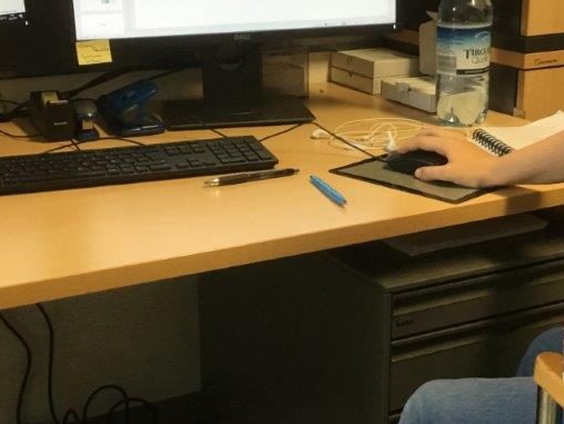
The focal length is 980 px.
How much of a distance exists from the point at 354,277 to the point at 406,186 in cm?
14

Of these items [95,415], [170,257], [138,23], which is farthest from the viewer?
[95,415]

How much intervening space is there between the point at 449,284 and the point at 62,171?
21.2 inches

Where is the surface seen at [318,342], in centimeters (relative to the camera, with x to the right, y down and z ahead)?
(5, 19, 141)

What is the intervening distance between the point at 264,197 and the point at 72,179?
0.26 m

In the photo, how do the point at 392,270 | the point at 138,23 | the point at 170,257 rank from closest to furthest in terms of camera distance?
1. the point at 170,257
2. the point at 392,270
3. the point at 138,23

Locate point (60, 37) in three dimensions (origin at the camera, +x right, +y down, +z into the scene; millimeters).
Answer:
(-383, -302, 1684)

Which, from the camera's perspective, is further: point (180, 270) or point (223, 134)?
point (223, 134)

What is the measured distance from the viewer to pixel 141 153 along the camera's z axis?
1.39m

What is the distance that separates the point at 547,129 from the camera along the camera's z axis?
4.91 feet

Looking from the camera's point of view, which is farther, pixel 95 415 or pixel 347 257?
pixel 95 415

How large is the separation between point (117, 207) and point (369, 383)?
41 centimetres

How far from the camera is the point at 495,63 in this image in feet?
5.50

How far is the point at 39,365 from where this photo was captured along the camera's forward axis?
191 centimetres

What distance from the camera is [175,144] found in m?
1.43

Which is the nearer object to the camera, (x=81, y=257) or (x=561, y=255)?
(x=81, y=257)

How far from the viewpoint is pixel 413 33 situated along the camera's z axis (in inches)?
73.1

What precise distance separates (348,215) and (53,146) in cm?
54

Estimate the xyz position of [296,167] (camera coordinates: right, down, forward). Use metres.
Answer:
(0.02, -0.06, 1.38)

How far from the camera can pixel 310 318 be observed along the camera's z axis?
1.42 m

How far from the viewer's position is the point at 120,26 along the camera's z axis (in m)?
1.54

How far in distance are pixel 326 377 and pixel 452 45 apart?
0.56 metres

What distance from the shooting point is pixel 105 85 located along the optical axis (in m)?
1.76
